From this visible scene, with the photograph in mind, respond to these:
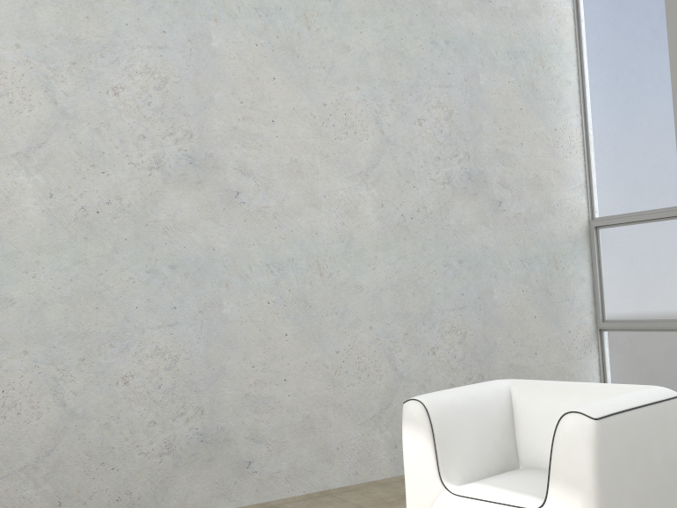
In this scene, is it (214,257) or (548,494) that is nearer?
(548,494)

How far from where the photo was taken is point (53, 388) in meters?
3.72

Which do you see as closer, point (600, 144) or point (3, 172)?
point (3, 172)

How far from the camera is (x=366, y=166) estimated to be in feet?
16.0

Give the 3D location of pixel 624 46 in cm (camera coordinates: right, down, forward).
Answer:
(208, -151, 579)

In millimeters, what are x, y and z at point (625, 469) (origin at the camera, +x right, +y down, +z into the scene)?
(938, 705, 2597)

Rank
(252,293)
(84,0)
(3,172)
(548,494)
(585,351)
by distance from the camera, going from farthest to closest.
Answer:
(585,351) → (252,293) → (84,0) → (3,172) → (548,494)

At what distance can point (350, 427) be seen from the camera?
466 centimetres

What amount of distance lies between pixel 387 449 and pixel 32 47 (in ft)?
9.99

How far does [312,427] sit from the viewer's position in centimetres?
452

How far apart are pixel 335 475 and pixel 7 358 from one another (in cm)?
200

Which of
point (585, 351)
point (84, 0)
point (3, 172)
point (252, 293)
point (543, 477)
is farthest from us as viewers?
point (585, 351)

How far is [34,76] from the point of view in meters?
3.79

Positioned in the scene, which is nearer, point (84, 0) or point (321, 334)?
point (84, 0)

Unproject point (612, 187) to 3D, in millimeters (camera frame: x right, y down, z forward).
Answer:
(2028, -492, 5883)

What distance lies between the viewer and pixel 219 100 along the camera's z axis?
4354mm

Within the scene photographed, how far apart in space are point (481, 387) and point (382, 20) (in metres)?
2.74

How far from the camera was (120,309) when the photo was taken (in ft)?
12.9

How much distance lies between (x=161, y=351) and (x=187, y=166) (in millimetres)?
1005

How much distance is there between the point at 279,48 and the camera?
4600 millimetres

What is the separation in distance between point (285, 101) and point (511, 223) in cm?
193

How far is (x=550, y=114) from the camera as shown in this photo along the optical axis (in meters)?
5.87

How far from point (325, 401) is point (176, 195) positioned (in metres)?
1.48
